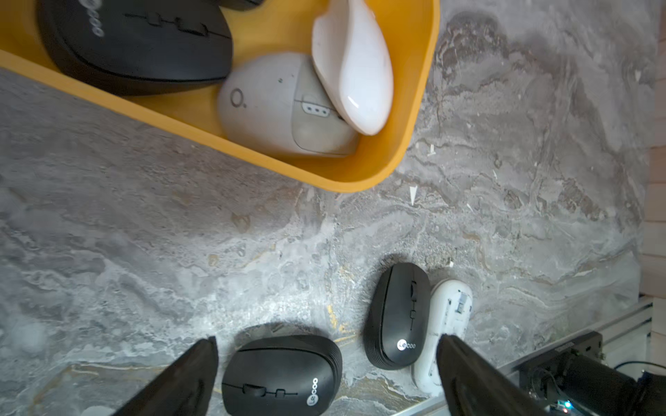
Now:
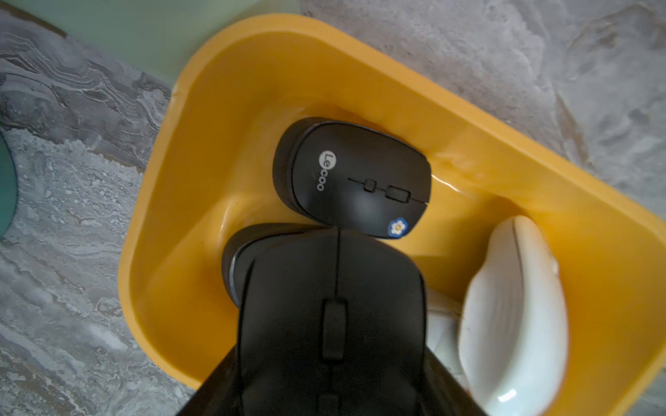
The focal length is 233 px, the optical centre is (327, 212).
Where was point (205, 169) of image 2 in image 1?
out of view
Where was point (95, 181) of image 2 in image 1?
out of view
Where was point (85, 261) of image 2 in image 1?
out of view
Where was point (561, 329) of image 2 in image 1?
[379, 34]
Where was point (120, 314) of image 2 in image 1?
out of view
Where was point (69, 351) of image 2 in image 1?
out of view
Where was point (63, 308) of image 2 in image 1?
out of view
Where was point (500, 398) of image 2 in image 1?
[345, 73]
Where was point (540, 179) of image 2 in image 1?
out of view
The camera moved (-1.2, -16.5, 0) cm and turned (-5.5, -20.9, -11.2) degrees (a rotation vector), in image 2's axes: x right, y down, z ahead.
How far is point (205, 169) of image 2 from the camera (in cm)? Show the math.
Same point in image 1: out of view, so can't triangulate
Depth by eye ≈ 12.9 cm
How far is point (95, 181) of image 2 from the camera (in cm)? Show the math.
Same point in image 1: out of view, so can't triangulate
Depth by eye ≈ 16.5 cm
